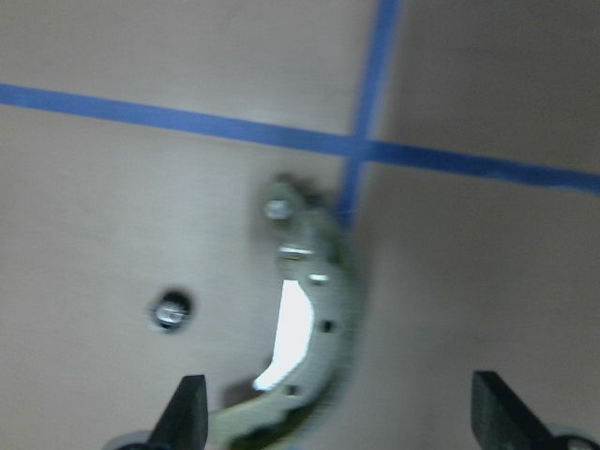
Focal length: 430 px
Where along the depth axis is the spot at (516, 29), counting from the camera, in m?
It's about 0.191 m away.
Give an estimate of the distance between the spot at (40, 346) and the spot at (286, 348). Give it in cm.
Somewhere around 14.9 cm.
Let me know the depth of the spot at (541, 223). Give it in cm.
That's 21.4 cm.
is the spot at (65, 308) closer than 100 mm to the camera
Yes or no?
no
